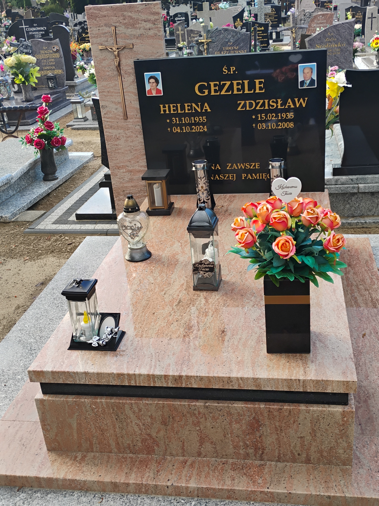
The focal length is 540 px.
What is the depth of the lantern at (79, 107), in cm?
647.6
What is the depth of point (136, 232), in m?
2.421
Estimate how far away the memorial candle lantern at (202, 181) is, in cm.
286.9
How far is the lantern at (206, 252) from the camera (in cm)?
208.1
